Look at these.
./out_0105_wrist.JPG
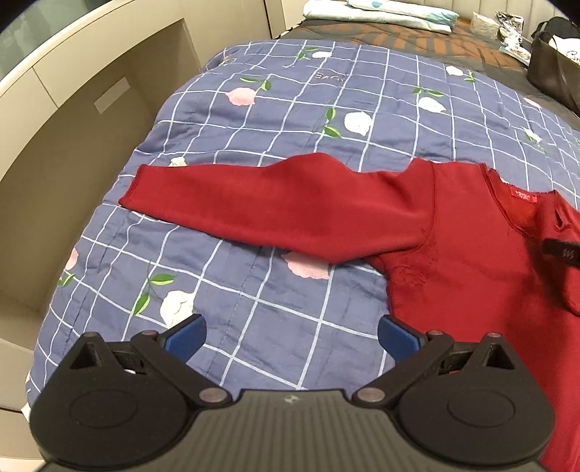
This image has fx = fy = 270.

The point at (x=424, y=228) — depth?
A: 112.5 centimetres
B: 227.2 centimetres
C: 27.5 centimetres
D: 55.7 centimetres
C: 27.5 centimetres
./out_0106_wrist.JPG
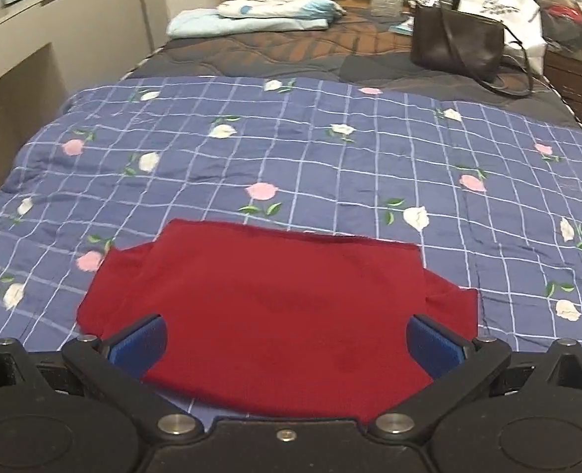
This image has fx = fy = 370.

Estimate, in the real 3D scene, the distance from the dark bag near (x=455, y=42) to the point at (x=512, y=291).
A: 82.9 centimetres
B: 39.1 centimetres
A: 82.9 centimetres
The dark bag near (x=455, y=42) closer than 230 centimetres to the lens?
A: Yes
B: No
A: Yes
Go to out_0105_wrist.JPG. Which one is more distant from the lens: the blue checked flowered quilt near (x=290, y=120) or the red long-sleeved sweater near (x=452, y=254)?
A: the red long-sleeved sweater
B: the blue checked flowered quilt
B: the blue checked flowered quilt
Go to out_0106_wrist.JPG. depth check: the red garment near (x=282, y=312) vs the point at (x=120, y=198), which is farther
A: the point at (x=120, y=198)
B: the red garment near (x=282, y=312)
A: the point at (x=120, y=198)
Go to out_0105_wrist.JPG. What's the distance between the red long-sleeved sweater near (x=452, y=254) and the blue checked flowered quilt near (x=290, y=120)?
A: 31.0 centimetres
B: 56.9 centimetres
A: 31.0 centimetres
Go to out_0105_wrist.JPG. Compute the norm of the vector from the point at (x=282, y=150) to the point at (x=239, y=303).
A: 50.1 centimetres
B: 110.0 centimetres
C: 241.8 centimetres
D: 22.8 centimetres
D: 22.8 centimetres
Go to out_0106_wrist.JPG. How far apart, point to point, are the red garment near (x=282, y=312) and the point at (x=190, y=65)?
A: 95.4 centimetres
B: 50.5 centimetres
A: 95.4 centimetres
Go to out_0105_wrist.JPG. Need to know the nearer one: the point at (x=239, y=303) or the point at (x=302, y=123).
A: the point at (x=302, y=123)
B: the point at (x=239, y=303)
B: the point at (x=239, y=303)
